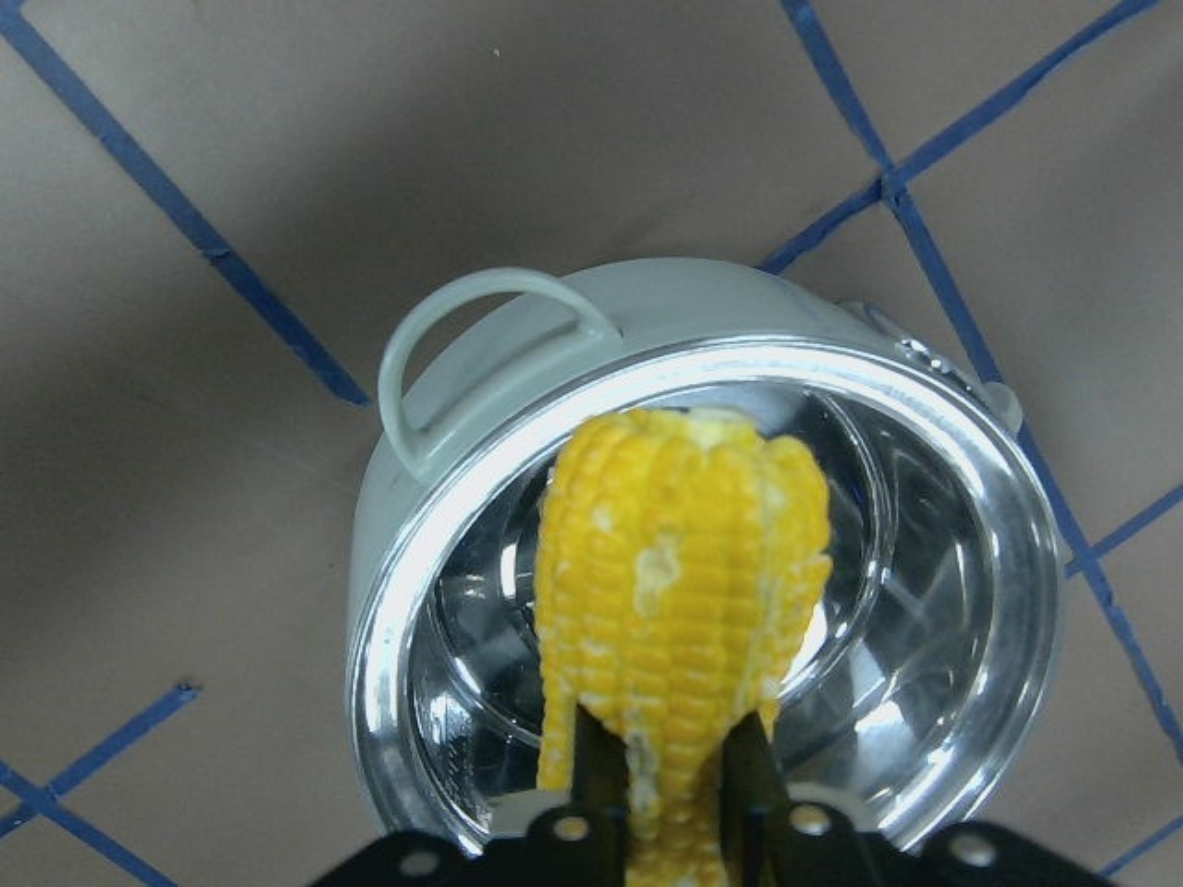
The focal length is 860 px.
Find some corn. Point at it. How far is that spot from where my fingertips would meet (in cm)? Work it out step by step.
Where the fingertips would meet: at (663, 754), depth ≈ 16.0 cm
Corn: at (684, 568), depth ≈ 13.0 cm
Ahead = object depth - fingertip depth = 13.0 - 16.0 = -3.0 cm
Right of the fingertips ≈ 0.1 cm
Down from the fingertips ≈ -3.9 cm
Distance = √(ahead² + right² + down²) = √((-3.0)² + 0.1² + (-3.9)²) = 4.9 cm
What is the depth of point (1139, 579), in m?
0.469
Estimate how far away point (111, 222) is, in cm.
31.7
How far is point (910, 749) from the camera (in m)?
0.328
